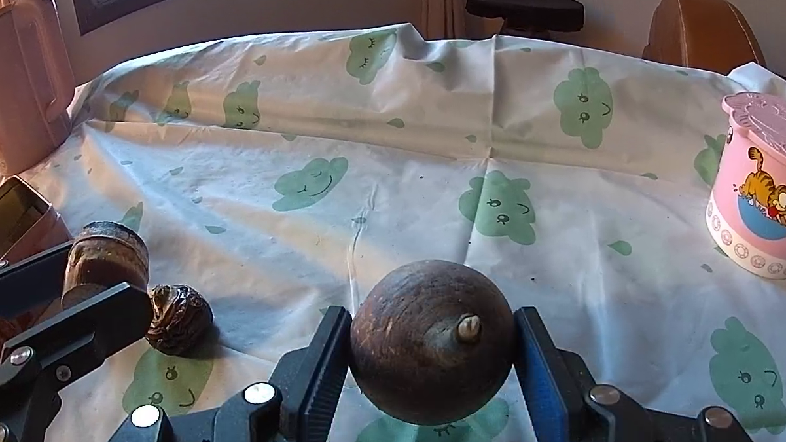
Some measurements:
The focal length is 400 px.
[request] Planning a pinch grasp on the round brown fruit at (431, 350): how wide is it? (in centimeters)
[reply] approximately 4.4cm
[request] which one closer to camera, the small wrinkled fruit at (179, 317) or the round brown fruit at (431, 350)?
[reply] the round brown fruit
